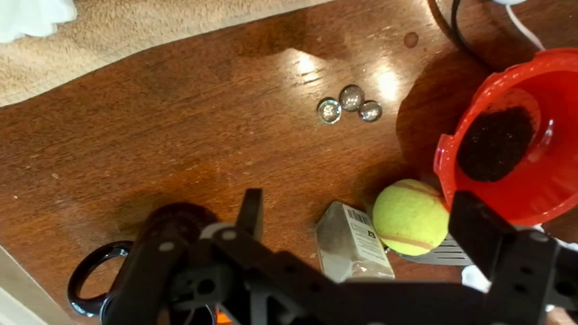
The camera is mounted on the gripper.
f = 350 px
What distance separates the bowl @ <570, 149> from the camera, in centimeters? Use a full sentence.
From where the picture was taken, the bowl @ <570, 149> is about 28.5 cm away.
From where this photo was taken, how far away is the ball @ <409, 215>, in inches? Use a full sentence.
Relative to the camera, the ball @ <409, 215> sits at a depth of 10.8 in.
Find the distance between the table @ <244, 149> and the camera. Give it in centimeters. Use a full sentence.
In camera coordinates, the table @ <244, 149> has a depth of 29.8 cm.
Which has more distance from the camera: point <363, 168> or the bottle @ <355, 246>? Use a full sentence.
Depth comparison of the bottle @ <355, 246> and point <363, 168>: the farther is point <363, 168>.
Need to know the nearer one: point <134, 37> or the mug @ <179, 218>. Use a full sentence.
Between the mug @ <179, 218> and point <134, 37>, the nearer to the camera turns out to be point <134, 37>.
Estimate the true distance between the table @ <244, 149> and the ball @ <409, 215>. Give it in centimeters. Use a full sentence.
The vector from the table @ <244, 149> to the ball @ <409, 215> has a length of 14.5 cm.
